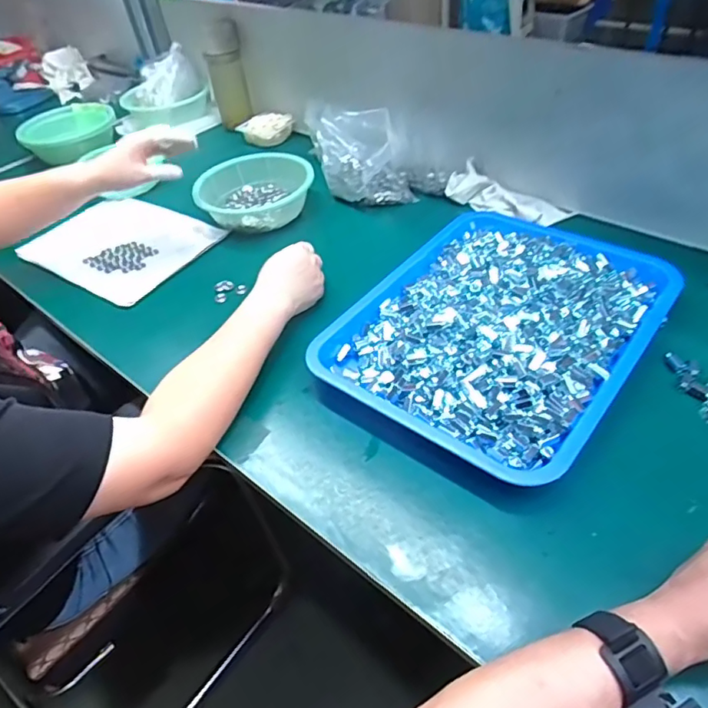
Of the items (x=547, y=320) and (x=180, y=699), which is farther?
(x=180, y=699)

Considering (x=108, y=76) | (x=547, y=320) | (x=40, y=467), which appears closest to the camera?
(x=40, y=467)

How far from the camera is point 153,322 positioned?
0.75 meters

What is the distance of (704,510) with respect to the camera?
48.7 centimetres

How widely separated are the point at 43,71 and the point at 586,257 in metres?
1.48

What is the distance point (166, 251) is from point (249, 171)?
204 millimetres

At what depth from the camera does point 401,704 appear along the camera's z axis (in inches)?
40.82

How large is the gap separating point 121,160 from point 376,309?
40.1 centimetres

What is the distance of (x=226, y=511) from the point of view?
44.49 inches

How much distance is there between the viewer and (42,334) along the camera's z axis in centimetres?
92.9

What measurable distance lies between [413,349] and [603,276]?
26.1 centimetres

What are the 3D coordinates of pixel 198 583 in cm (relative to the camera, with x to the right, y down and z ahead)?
(-30.9, 45.6, 110.5)

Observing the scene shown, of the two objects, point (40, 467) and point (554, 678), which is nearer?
point (554, 678)

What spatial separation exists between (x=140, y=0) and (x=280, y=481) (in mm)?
1114

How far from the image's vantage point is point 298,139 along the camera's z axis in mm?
1095

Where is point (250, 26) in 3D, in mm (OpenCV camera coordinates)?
(-193, -611, 1036)

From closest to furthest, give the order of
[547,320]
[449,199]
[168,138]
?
1. [547,320]
2. [168,138]
3. [449,199]

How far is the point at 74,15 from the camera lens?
1.43m

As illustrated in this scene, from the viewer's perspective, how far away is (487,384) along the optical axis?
56.0cm

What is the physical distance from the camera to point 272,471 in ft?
1.87

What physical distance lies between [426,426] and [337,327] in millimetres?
185

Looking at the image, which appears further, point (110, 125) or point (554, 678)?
point (110, 125)

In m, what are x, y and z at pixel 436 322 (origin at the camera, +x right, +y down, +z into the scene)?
(0.092, -0.035, 0.618)
